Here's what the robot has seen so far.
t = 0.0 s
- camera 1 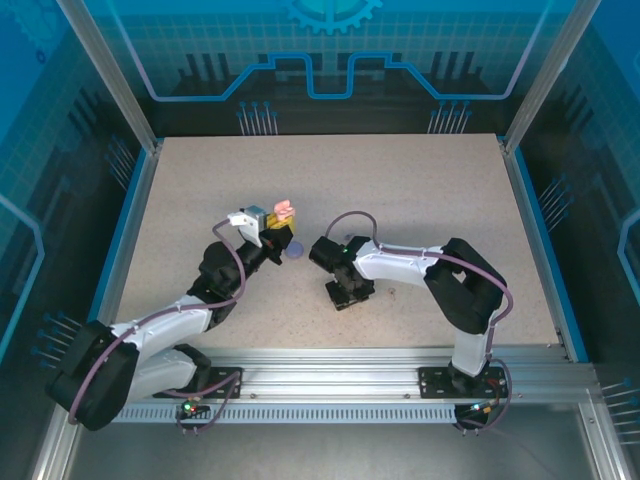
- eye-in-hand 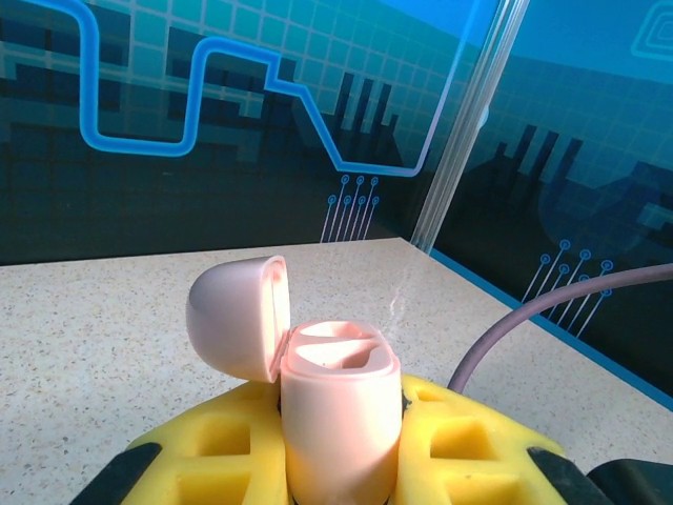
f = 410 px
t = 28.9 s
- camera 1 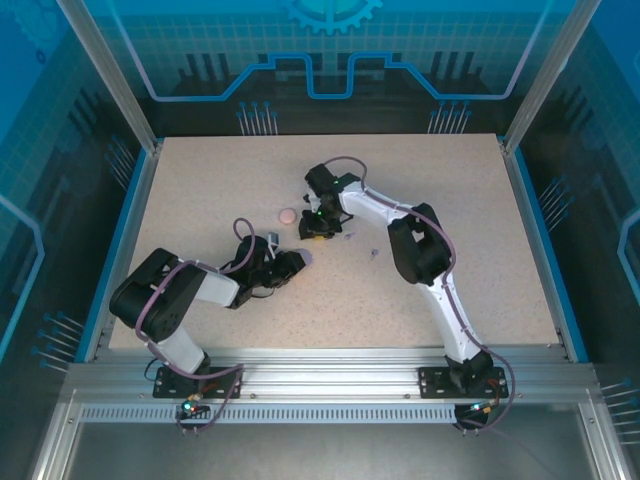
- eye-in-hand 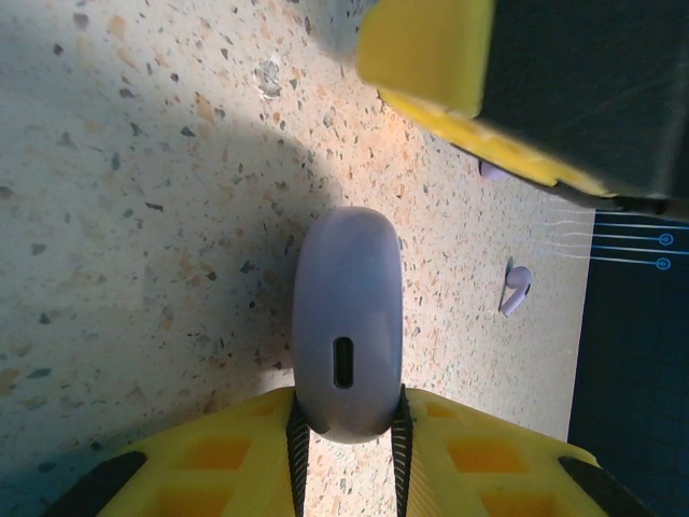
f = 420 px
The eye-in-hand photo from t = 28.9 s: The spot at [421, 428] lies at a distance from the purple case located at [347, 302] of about 1 inch.
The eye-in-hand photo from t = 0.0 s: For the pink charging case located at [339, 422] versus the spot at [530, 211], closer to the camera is the pink charging case located at [339, 422].
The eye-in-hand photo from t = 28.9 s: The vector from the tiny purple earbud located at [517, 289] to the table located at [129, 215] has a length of 9 inches.
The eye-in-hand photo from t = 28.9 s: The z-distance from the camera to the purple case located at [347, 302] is 3 inches.
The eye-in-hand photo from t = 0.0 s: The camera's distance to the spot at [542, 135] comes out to 29 inches.
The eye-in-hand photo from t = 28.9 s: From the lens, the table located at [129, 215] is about 3 inches away.
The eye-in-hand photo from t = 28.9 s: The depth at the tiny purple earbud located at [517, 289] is 10 inches.
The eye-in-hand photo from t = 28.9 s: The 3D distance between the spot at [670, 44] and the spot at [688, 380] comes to 28 inches.
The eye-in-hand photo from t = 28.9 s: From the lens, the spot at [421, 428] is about 3 inches away.
